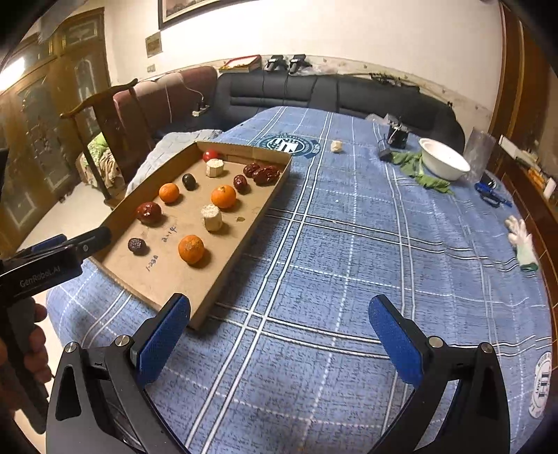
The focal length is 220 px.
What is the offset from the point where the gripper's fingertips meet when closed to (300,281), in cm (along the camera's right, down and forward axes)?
(2.3, 1.4, 9.0)

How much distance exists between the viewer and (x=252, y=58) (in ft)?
4.045

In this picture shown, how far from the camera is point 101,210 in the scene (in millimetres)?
1469

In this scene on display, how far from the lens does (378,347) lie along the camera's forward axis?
0.551 feet

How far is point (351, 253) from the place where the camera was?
24.8cm

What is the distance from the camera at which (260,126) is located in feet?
1.740

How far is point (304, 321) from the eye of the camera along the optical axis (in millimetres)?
191

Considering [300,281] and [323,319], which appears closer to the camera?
[323,319]

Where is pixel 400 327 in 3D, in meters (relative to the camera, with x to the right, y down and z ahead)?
(0.052, 0.039, 0.073)

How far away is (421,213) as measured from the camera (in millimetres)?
297

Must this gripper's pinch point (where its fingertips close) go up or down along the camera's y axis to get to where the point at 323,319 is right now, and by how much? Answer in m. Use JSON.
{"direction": "down", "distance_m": 0.047}

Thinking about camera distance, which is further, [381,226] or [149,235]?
[381,226]

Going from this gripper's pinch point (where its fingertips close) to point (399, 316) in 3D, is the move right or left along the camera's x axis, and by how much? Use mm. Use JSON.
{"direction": "right", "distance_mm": 54}

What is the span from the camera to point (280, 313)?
19.8 centimetres

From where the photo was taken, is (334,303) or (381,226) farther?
(381,226)

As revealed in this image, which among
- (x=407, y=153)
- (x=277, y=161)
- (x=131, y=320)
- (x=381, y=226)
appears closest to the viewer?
(x=131, y=320)

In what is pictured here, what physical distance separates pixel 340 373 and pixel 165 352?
14.9cm

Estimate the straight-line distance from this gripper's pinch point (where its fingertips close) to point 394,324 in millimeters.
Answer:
72

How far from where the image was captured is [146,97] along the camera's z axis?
0.991 meters

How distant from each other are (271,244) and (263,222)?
39 mm

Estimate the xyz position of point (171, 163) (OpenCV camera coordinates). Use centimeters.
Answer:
(-18.9, -12.4, 33.6)

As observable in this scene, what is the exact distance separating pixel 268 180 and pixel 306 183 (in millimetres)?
64

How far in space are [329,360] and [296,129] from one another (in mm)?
535

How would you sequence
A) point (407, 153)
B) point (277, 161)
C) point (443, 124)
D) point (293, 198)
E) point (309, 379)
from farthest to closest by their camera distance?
point (443, 124) → point (407, 153) → point (277, 161) → point (293, 198) → point (309, 379)

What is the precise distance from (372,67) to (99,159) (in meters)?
2.418

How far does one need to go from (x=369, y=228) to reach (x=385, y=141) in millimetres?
368

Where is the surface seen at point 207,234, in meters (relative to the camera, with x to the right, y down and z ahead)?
(-0.088, 0.002, 0.261)
